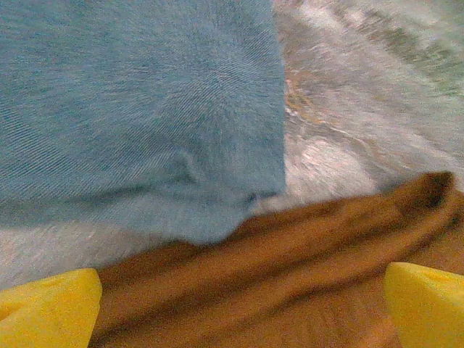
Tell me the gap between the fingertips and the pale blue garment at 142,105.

about 91 mm

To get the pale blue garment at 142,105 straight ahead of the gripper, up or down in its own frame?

up

